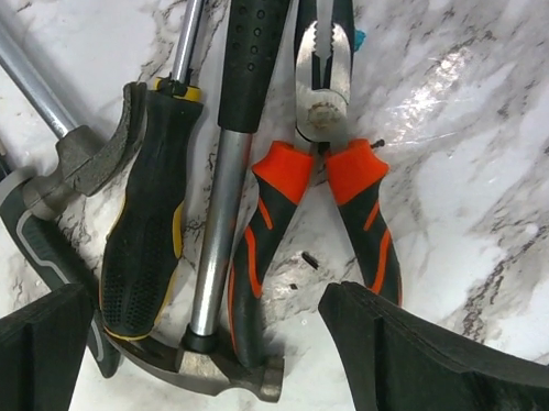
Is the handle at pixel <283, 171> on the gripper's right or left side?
right
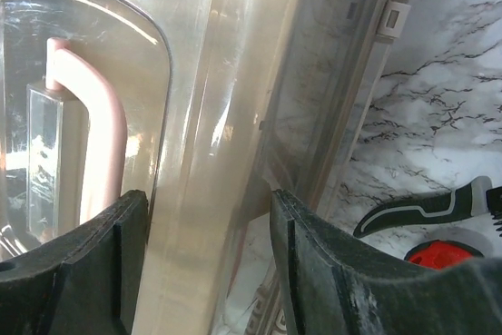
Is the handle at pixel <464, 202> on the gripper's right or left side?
right
